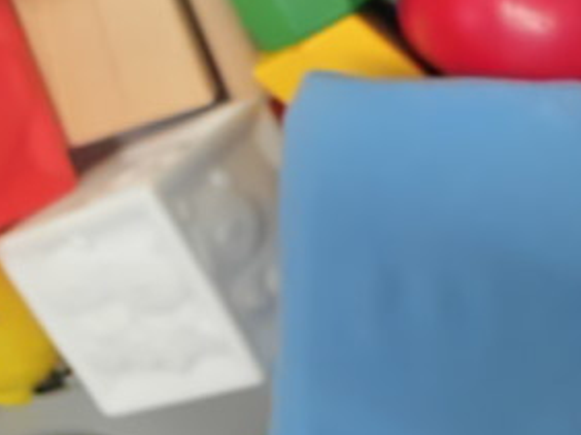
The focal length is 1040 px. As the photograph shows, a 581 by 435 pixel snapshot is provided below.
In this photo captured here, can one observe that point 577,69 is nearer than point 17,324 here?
Yes

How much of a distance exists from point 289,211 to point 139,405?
78 millimetres

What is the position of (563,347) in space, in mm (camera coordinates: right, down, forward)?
(57, 27, 215)

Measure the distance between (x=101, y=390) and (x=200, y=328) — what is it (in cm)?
3.9

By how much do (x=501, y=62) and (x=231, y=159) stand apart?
7.4 centimetres

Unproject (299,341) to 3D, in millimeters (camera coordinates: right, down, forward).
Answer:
(2, 27, 229)

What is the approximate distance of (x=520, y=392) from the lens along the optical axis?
0.22 meters

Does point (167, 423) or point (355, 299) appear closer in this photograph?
point (355, 299)

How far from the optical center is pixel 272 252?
0.878 ft

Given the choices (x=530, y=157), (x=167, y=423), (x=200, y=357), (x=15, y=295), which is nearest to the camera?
(x=530, y=157)

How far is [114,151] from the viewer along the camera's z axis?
29.5 centimetres

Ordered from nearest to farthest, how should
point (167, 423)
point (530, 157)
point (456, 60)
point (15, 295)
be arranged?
point (530, 157), point (456, 60), point (15, 295), point (167, 423)

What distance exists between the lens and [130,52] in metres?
0.27

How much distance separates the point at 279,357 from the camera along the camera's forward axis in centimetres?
23.6

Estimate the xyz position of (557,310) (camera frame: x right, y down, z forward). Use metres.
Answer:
(0.055, 0.019, 0.214)

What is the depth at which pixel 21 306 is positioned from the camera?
0.946 ft

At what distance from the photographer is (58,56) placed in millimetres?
273

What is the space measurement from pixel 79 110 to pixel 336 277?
94 mm

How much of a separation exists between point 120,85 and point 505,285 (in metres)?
0.12

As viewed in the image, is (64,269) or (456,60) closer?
(456,60)

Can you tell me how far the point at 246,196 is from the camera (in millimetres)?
264

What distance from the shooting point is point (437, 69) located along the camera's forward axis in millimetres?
254

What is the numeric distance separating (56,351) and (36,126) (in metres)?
0.07
